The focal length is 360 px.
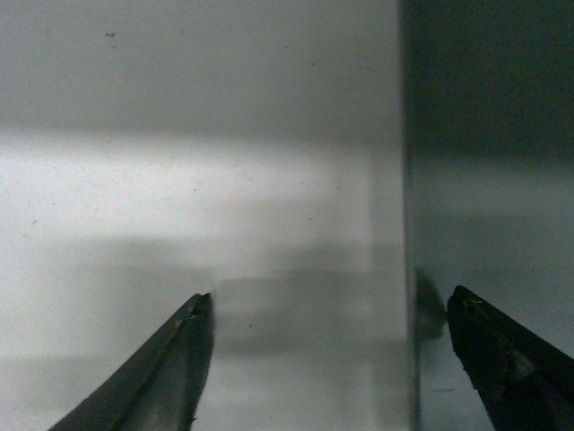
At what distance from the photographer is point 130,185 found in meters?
0.106

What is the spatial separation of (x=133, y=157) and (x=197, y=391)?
0.067 m

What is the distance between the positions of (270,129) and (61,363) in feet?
0.294

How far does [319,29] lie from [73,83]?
0.075 meters

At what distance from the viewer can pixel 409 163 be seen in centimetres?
11.0

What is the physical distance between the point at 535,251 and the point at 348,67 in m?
0.080

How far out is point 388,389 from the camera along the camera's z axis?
0.343ft

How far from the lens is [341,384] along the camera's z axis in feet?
0.340

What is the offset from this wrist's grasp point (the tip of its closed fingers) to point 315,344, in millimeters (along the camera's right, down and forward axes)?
(-3, 12, 4)

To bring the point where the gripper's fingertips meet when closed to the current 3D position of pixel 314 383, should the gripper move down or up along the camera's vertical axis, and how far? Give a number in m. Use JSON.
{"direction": "down", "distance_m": 0.023}

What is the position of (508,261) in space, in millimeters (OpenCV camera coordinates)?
(62, 11, 107)

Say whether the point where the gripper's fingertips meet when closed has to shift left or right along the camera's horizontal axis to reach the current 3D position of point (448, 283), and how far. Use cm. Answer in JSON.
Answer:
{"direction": "right", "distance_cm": 3.4}

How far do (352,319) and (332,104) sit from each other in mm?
65

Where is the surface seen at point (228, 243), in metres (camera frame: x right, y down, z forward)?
(-0.019, 0.006, 0.105)

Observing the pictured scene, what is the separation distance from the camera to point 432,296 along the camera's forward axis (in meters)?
0.104

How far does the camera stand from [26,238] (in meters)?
0.103

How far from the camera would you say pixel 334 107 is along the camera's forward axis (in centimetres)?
11.3

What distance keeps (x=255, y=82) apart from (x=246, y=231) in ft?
0.150

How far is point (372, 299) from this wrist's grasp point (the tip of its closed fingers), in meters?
0.014

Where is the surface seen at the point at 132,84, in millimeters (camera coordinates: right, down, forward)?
(-48, -41, 107)

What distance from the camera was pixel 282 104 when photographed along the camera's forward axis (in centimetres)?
11.2

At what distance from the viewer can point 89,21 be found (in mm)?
108
